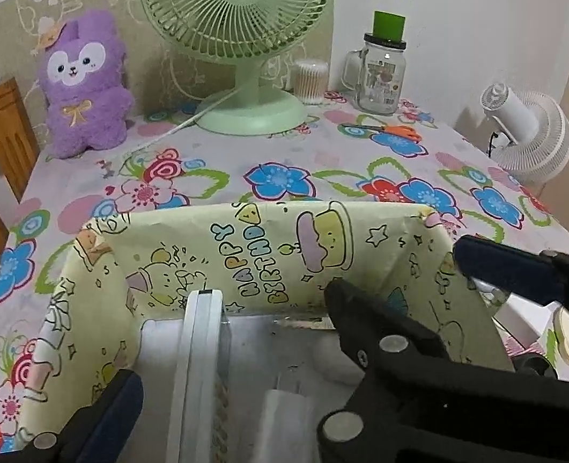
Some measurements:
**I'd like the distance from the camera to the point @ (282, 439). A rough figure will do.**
136 mm

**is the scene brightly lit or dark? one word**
Bright

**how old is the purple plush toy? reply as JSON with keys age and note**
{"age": null, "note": "can't tell the toy's age from a photo"}

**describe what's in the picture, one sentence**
A black gripper reaches over a fabric-lined bin holding a few pale items, on a table with a floral cover where a green fan, a purple plush toy and a green-capped jar also stand.

